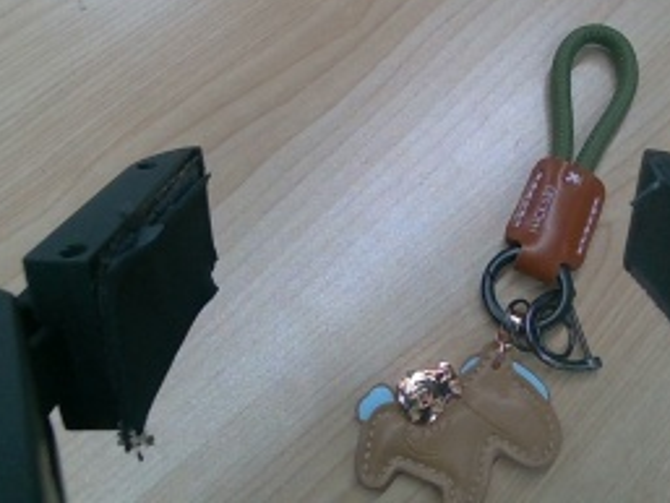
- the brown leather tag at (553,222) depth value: 0.181 meters
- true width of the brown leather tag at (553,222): 0.025 meters
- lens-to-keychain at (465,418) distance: 0.162 meters
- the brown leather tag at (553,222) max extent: 0.039 meters
